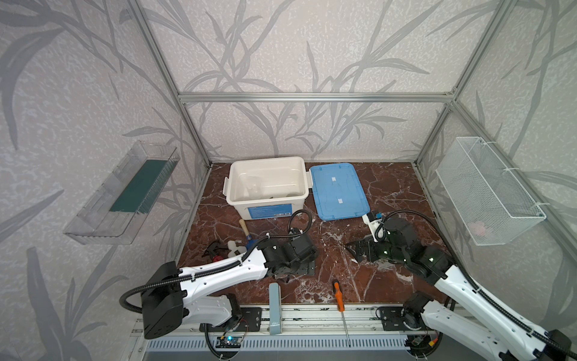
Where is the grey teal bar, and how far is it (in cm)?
(275, 289), 76.1 cm
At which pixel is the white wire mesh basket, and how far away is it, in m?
(499, 211), 0.624 m
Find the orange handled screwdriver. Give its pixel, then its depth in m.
(337, 287), 0.793 m
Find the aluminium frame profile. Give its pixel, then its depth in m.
(186, 97), 0.957 m
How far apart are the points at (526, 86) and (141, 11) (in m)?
1.251
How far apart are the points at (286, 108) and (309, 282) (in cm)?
75.7
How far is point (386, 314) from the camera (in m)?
0.759
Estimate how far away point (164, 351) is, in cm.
70.4
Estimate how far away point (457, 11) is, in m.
0.755
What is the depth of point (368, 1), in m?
0.733
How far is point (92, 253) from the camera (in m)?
0.605
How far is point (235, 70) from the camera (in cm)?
89.7
